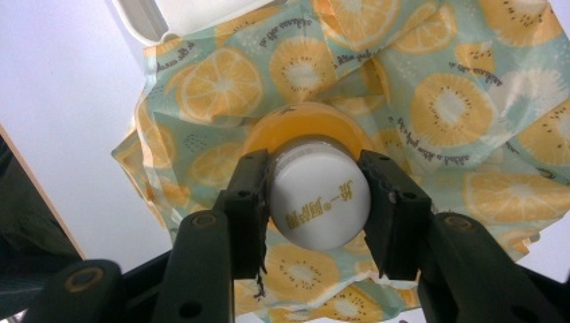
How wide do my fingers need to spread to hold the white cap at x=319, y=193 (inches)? The white cap at x=319, y=193: about 1.2 inches.
